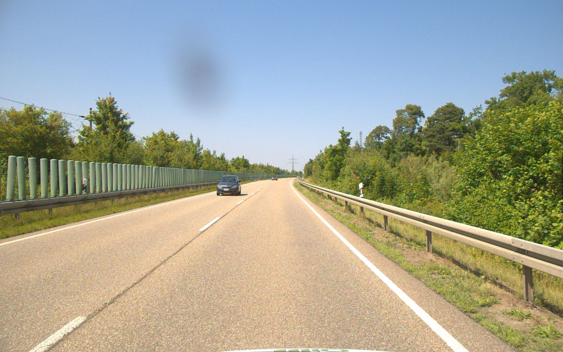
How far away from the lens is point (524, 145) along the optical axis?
1208 cm

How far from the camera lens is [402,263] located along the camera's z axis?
8.68 meters

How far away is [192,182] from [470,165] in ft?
94.8

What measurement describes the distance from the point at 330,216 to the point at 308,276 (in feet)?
35.9

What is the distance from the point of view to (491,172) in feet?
48.4

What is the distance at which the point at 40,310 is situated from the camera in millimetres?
5390

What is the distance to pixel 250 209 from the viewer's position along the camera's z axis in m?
21.5

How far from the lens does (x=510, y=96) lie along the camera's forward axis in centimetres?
5936

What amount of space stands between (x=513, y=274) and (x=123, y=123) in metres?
30.8

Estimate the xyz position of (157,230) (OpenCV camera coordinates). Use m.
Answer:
(-3.56, 1.51, 13.06)

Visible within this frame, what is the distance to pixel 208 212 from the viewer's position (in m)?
19.1

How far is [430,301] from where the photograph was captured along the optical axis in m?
6.01

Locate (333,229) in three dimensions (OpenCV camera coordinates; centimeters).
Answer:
(139, 156, 1390)

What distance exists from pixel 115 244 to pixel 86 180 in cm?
853

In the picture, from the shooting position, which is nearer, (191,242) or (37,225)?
(191,242)

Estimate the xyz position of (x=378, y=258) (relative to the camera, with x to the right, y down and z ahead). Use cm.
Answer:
(176, 155, 902)

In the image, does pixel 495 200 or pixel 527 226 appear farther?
pixel 495 200

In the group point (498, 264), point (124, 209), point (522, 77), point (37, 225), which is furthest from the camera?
point (522, 77)

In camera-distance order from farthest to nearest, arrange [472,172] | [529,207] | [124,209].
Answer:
[124,209] → [472,172] → [529,207]

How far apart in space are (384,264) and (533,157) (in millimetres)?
6006

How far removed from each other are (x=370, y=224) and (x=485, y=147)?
431cm

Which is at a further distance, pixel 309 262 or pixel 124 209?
pixel 124 209

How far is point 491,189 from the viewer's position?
41.2 feet
